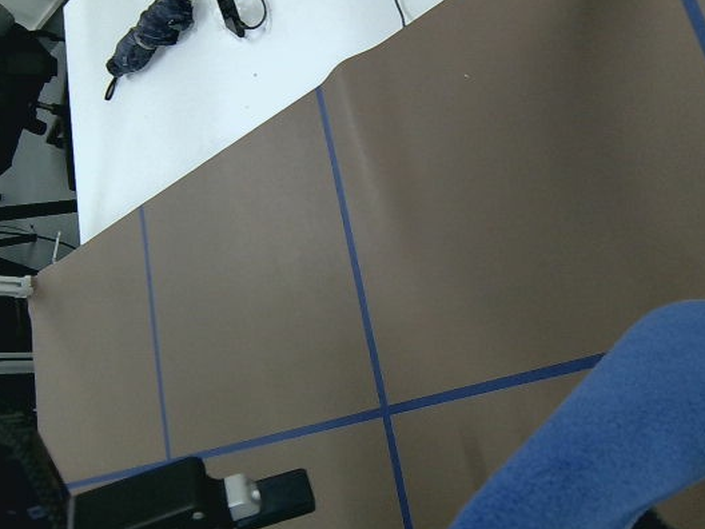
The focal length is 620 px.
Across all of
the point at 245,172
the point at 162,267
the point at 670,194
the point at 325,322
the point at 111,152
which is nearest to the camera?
the point at 670,194

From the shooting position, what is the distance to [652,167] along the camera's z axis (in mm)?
503

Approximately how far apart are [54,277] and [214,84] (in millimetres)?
473

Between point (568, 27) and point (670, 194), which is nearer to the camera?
point (670, 194)

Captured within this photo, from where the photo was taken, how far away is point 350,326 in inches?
27.62

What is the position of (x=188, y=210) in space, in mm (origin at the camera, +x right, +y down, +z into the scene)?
(-240, -80, 921)

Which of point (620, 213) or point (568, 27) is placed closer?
point (620, 213)

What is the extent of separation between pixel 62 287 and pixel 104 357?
0.667 feet

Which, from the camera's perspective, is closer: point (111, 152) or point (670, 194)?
point (670, 194)

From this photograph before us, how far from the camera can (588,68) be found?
54.5 centimetres

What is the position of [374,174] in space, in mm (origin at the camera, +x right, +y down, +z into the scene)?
(25, -102, 697)

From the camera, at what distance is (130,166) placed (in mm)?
1238

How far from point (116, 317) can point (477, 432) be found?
671mm

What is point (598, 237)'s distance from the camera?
1.732ft

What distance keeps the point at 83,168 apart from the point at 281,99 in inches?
24.27

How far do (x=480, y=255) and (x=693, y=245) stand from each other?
19.1cm

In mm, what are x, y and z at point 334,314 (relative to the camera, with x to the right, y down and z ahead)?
(-21, 58, 720)

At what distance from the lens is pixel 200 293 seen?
2.911 feet

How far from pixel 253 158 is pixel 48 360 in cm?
62.7

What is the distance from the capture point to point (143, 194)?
1196 mm

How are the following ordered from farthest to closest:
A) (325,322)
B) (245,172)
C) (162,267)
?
(162,267) > (245,172) > (325,322)

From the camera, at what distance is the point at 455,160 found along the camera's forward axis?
0.63 m

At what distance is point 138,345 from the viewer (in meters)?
0.98
